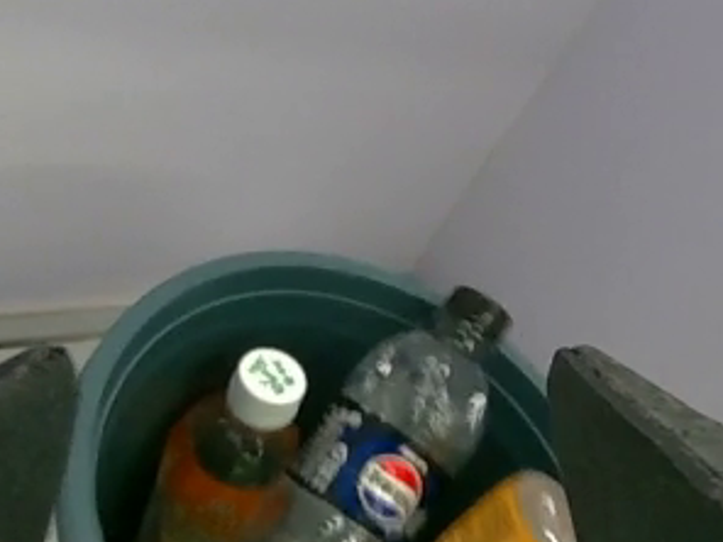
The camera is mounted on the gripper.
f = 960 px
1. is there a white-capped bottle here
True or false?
true
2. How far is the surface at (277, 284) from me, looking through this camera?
~403 mm
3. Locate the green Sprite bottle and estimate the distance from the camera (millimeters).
no green Sprite bottle in view
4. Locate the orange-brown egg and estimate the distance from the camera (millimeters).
no orange-brown egg in view
